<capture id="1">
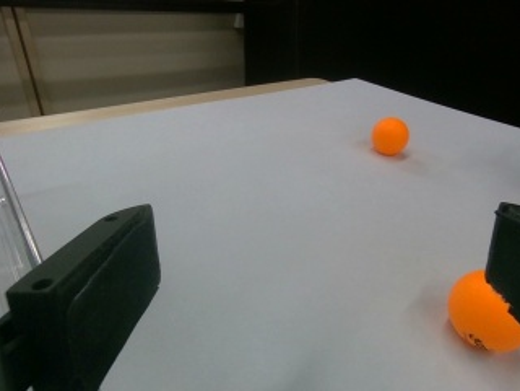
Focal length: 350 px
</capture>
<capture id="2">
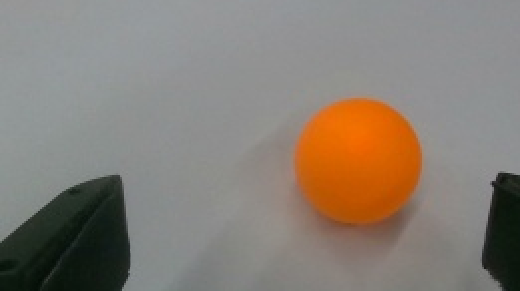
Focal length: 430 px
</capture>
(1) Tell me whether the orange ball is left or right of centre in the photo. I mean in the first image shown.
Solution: right
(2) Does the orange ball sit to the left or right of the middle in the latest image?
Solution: right
